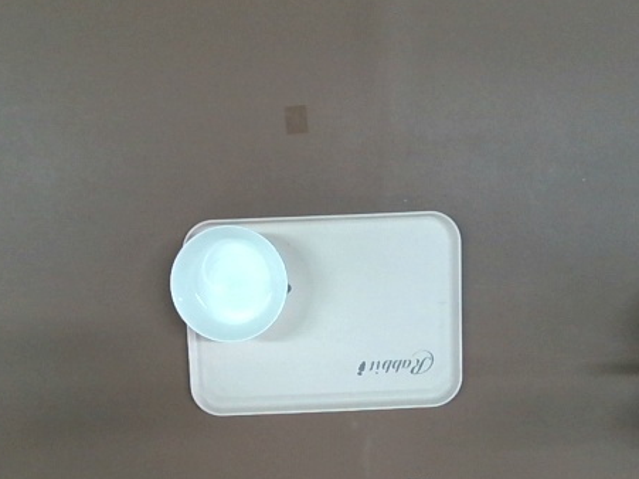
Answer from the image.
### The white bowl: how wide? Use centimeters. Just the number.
11.9

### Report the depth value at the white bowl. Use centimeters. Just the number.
59.5

